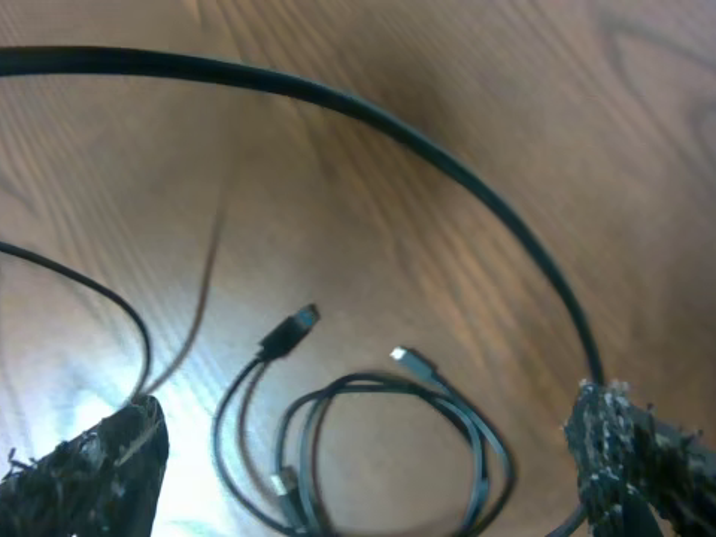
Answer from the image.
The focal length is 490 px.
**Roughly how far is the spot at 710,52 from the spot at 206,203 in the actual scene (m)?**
~0.389 metres

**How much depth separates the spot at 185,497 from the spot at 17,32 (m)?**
~0.092 metres

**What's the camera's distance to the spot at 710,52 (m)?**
~0.359 metres

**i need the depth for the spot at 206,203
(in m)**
~0.344 metres

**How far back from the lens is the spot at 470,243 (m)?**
~0.329 metres

